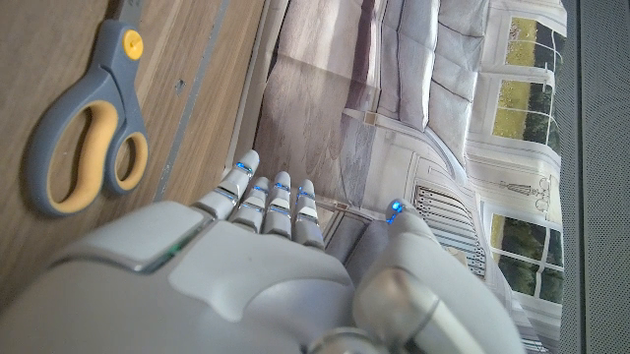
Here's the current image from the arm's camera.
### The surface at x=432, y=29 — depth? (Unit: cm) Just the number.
61.4

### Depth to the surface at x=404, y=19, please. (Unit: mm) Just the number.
590

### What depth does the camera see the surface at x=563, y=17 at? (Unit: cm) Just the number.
62.9

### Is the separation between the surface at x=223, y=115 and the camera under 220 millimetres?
No.

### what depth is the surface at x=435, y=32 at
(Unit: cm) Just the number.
61.7

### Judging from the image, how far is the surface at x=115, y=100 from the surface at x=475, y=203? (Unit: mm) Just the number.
699

